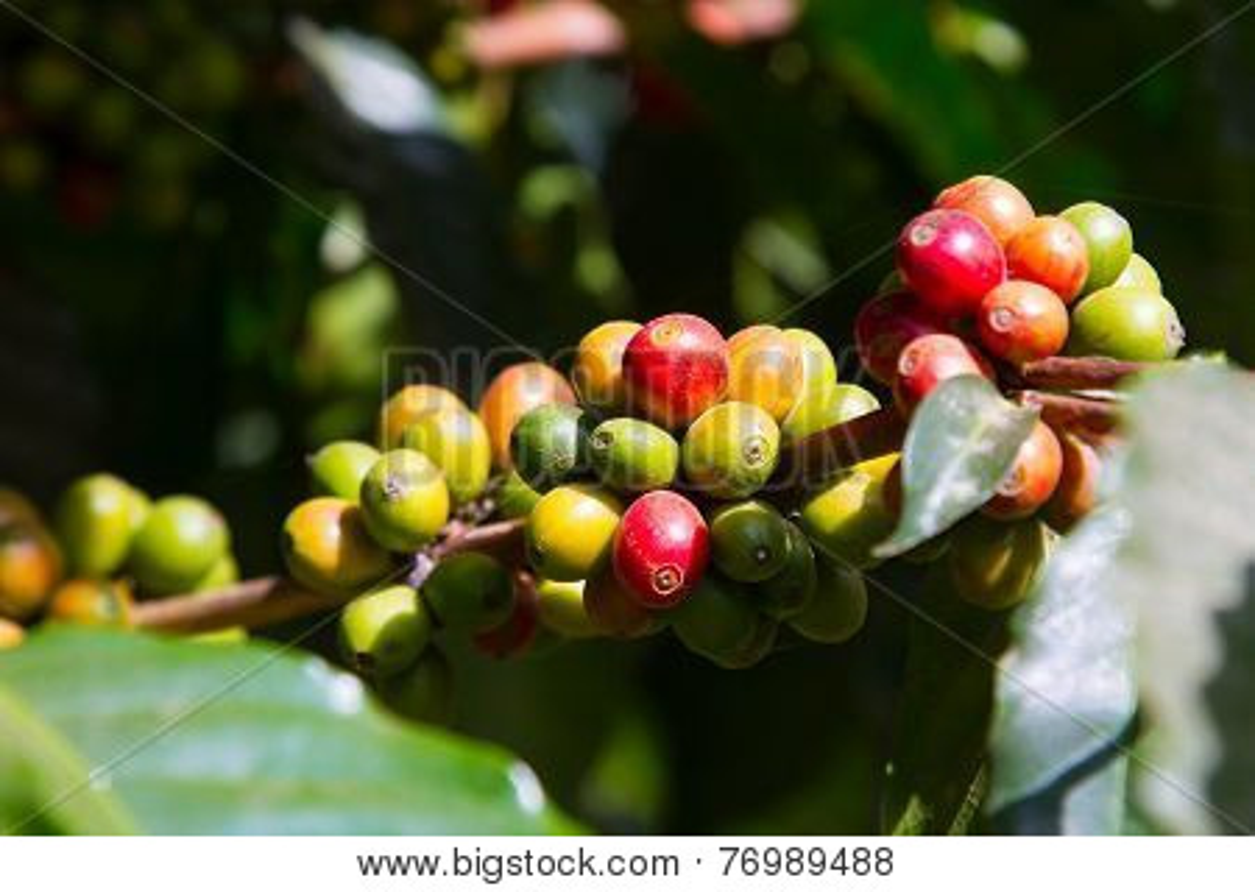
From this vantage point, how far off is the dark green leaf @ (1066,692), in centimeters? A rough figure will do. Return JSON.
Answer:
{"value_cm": 35}
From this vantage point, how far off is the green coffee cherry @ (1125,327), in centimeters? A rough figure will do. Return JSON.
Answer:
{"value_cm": 38}
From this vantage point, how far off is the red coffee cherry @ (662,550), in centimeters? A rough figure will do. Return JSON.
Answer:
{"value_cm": 38}
